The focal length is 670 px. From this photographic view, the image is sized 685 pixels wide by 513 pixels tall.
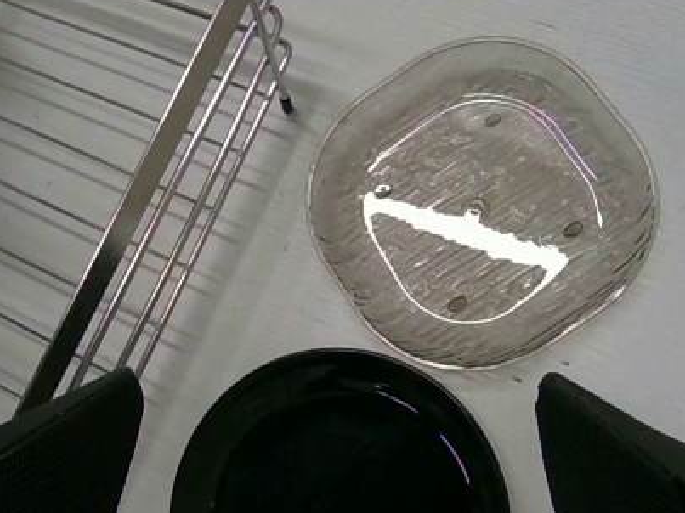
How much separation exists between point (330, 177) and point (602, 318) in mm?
144

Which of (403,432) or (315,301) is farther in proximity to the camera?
(315,301)

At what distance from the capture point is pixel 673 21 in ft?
1.03

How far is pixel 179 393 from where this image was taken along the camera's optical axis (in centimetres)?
32.6

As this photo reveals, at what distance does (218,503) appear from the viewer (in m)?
0.29

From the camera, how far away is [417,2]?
34.8 centimetres

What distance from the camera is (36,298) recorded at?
0.36 meters

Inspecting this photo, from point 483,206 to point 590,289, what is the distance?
0.204 ft

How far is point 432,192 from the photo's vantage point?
12.66 inches

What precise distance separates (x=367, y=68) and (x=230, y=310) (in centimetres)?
14.0

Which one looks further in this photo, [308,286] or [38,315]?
[38,315]

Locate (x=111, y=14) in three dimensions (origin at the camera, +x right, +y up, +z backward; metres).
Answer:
(-0.130, 0.136, -0.391)

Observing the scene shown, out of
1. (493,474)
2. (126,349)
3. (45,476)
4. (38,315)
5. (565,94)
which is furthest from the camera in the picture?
(38,315)

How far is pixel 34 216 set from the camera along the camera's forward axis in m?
0.37

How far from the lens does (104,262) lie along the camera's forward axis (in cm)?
22.8

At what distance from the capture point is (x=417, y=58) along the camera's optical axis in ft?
1.06

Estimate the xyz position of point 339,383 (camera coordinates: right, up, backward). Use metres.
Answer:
(-0.001, -0.056, -0.292)

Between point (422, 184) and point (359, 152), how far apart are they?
0.118 ft

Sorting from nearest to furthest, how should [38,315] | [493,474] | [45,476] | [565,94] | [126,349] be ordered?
[45,476], [493,474], [126,349], [565,94], [38,315]

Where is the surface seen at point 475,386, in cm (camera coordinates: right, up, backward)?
(6.0, -5.9, -29.5)

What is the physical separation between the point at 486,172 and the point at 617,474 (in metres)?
0.23

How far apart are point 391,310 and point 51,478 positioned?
0.22 meters
